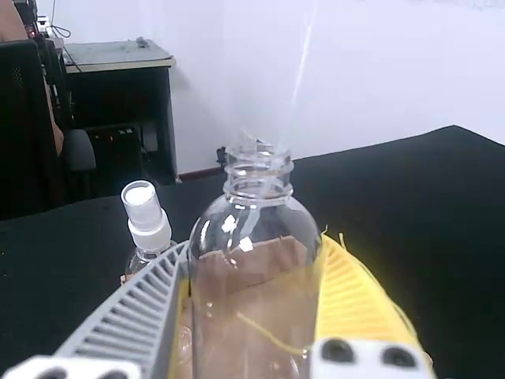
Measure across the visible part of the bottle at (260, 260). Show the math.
Physical size ~ 4.0 cm
Opposite edges: (189, 260), (319, 260)
Apparent size = 319 - 189 = 130 px
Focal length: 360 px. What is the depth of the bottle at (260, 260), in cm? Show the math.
Depth = focal length * physical size / apparent size = 360 * 4.0 / 130 = 11.1 cm
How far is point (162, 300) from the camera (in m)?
0.095
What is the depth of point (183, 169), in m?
1.885
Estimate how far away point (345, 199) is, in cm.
51.8
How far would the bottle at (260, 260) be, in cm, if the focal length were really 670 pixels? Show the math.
Depth = focal length * physical size / apparent size = 670 * 4.0 / 130 = 20.6 cm
